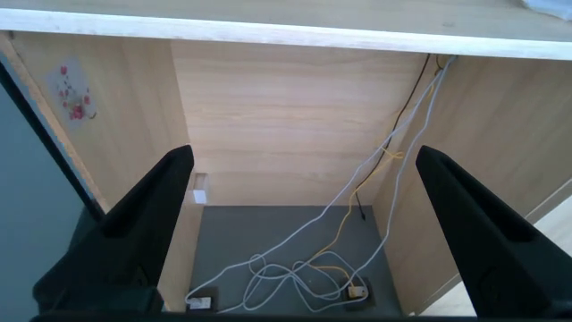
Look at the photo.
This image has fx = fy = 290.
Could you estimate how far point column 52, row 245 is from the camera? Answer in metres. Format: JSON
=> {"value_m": 1.022}
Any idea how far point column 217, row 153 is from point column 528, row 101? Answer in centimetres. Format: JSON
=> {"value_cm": 86.0}
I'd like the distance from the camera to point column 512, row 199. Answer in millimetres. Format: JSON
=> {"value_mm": 622}
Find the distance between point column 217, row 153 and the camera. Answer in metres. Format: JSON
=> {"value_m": 1.051}
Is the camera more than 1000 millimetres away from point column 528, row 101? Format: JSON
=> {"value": false}
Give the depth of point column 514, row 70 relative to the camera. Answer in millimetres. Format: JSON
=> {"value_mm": 616}
